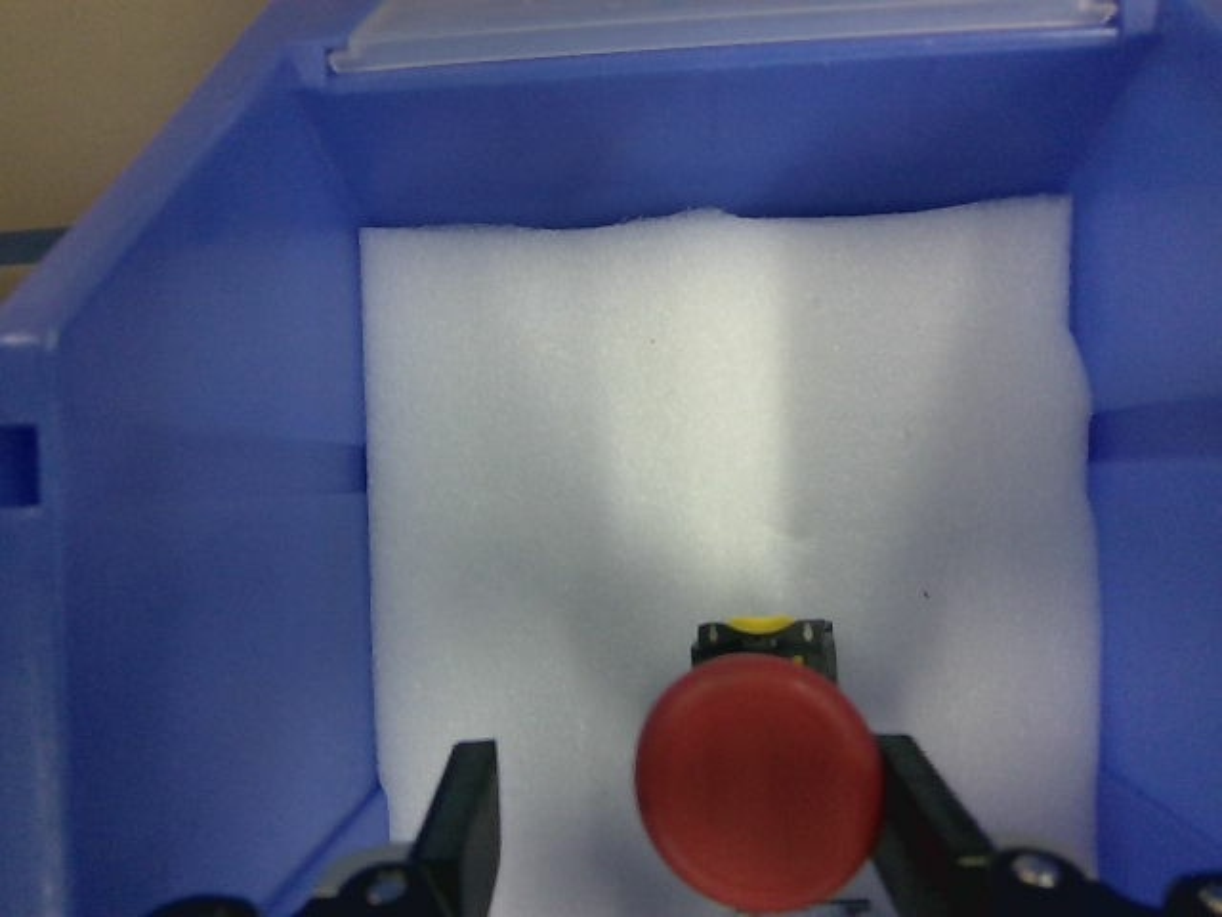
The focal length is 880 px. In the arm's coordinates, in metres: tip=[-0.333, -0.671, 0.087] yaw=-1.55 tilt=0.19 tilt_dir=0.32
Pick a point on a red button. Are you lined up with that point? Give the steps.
Red button: at (757, 759)
Going straight down, the gripper lands at: (682, 784)
Error right in the picture ~ 0.013 m
Error up in the picture ~ 0.009 m
Picture right, in the arm's axes = (cos(yaw), sin(yaw)) = (cos(-1.55), sin(-1.55)) = (0.021, -1.000)
Picture up, in the arm's axes = (-sin(yaw), cos(yaw)) = (1.000, 0.021)
Move = error right * picture right + error up * picture up = 0.013 * (0.021, -1.000) + 0.009 * (1.000, 0.021) = (0.009, -0.013) m
New position = tip + move = (-0.333, -0.671) + (0.009, -0.013) = (-0.324, -0.684) m
Distance to move = sqrt(0.009**2 + (-0.013)**2) = 0.016 m
Lined up (within 0.02 m)? 0.016 < 0.02, so yes
